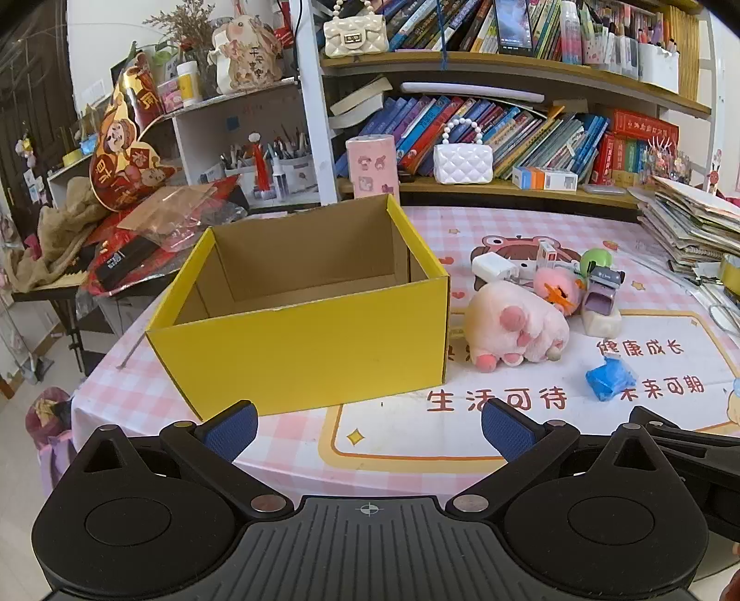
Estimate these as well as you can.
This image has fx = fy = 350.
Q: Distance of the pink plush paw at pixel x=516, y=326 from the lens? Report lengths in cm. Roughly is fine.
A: 28cm
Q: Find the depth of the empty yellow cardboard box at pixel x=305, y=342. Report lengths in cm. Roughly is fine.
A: 27cm
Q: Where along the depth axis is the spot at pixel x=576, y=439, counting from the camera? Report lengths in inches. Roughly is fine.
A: 3in
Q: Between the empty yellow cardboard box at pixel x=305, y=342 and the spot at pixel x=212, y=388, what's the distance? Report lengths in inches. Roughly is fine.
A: 4in
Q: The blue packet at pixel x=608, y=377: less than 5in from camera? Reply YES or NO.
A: NO
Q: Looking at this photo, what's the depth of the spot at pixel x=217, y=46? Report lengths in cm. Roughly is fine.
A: 48cm
